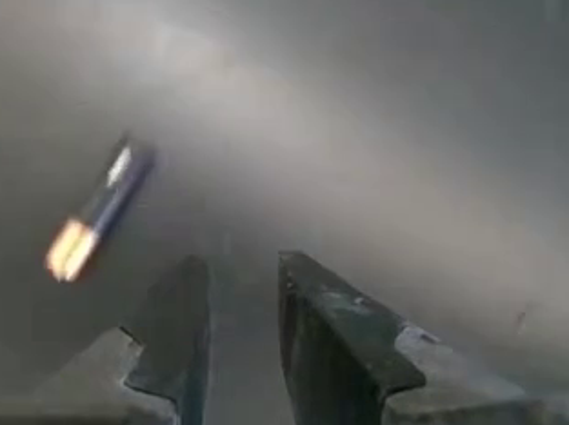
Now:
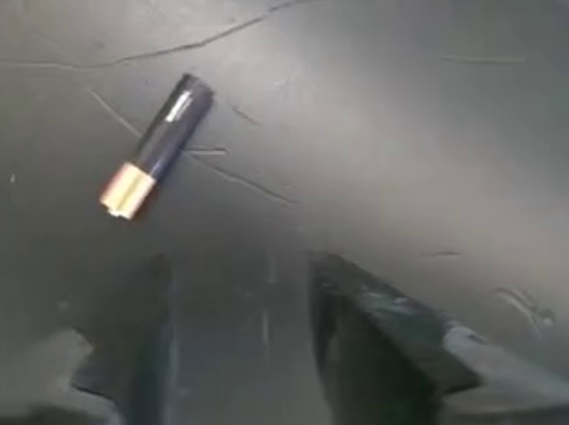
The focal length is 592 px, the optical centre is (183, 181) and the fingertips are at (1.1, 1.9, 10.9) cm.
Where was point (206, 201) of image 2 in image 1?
[154, 251]
